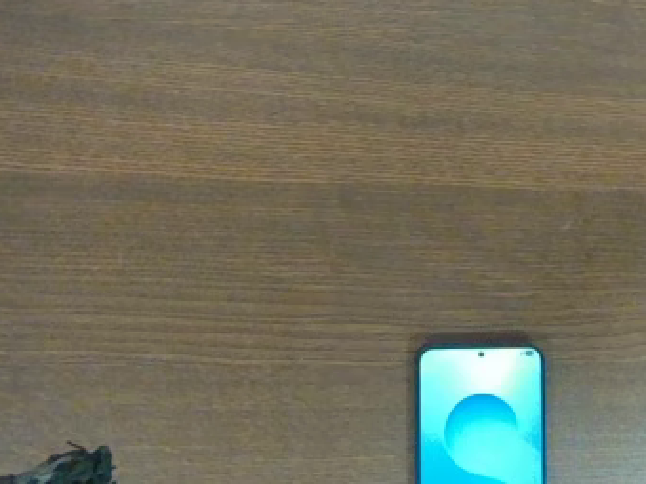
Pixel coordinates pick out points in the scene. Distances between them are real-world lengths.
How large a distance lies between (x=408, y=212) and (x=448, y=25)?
0.119 meters

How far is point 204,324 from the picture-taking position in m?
0.353

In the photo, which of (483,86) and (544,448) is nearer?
(544,448)

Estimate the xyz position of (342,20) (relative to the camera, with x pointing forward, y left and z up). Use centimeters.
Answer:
(37.6, -1.3, 13.2)

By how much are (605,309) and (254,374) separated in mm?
213

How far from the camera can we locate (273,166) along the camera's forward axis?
365 millimetres

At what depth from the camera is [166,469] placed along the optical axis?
0.344 m

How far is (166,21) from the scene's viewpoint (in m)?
0.373

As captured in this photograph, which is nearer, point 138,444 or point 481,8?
point 138,444

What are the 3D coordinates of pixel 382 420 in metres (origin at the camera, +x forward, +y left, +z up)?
(0.349, -0.034, -0.102)

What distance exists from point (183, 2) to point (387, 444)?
27.9 cm

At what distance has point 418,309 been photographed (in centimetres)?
35.7

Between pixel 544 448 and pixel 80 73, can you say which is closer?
pixel 544 448

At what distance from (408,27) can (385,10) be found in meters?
0.017

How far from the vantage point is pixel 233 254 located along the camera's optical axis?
35.8 centimetres

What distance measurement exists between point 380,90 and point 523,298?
0.151 meters

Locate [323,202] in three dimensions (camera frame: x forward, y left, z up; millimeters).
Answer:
(363, -1, 22)

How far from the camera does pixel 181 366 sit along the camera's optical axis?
1.149ft

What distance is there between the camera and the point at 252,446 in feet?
1.134

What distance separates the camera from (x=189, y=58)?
0.371m

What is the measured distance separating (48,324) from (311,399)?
0.146 metres
